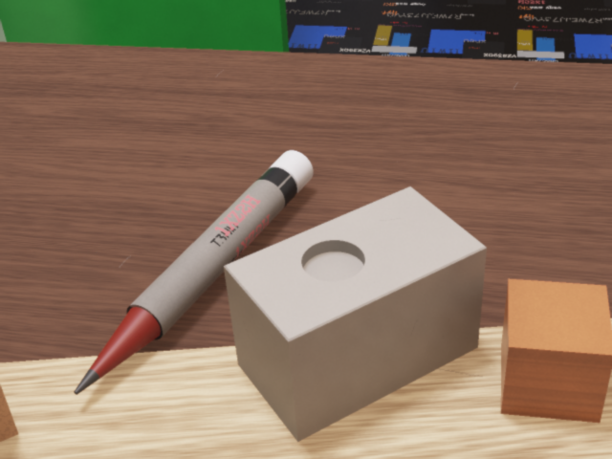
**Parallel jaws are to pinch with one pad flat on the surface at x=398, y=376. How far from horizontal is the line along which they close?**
0°.

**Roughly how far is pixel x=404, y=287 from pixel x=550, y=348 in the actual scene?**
4.8 cm.

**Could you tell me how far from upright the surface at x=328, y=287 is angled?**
90°.

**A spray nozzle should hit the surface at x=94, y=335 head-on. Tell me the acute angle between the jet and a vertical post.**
0°.

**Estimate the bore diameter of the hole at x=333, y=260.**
2.1 cm.

